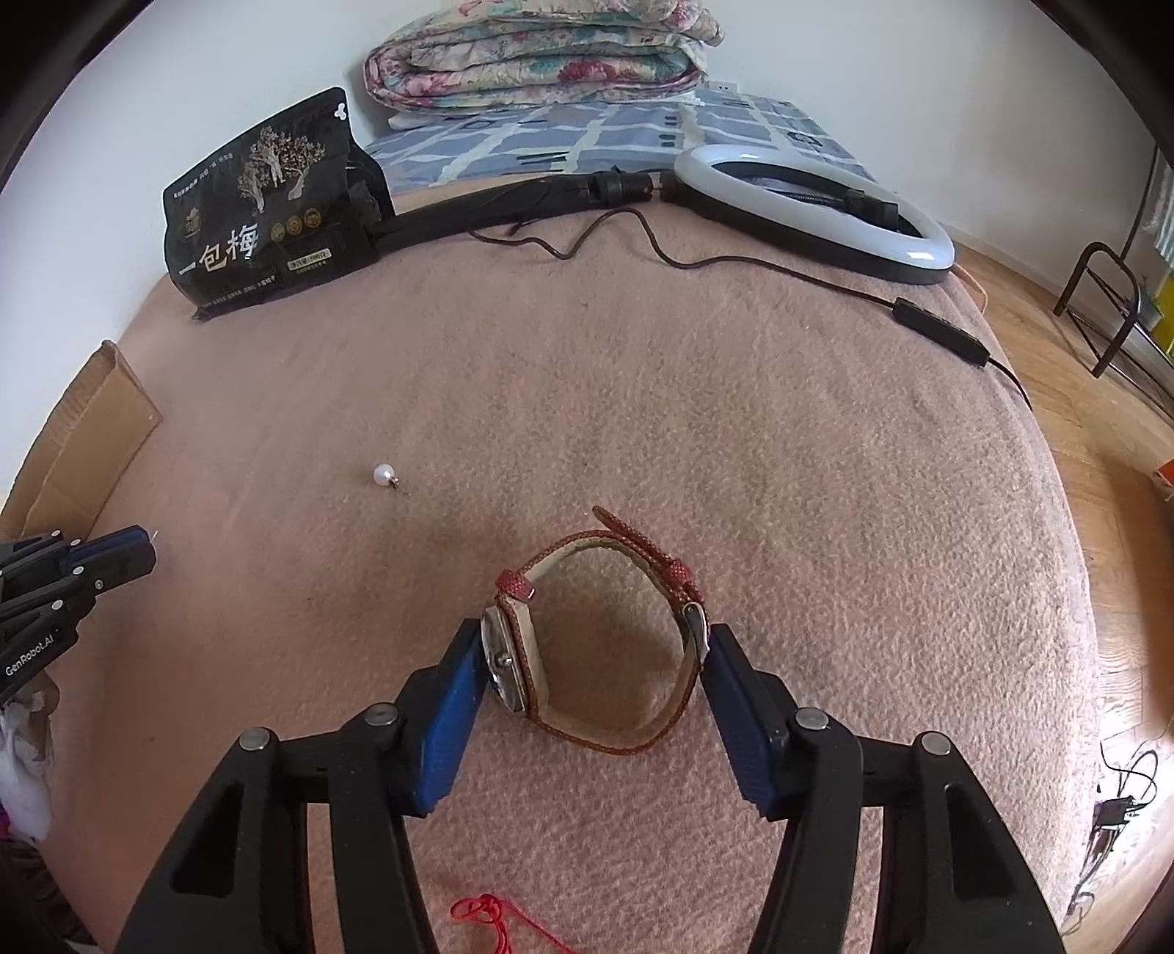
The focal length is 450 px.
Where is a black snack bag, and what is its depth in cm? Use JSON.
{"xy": [275, 216], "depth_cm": 23.6}
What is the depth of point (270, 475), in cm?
17.8
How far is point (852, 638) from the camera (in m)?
0.13
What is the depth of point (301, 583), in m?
0.15
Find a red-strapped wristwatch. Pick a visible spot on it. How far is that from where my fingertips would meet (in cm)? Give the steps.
Where the fingertips would meet: pixel (593, 634), depth ≈ 12.9 cm
Red-strapped wristwatch: pixel (507, 627), depth ≈ 11.1 cm
Ahead = object depth - fingertip depth = 11.1 - 12.9 = -1.8 cm
Right of the fingertips ≈ -2.2 cm
Down from the fingertips ≈ -0.7 cm
Straight-line distance = √(ahead² + right² + down²) = √((-1.8)² + (-2.2)² + (-0.7)²) = 2.9 cm
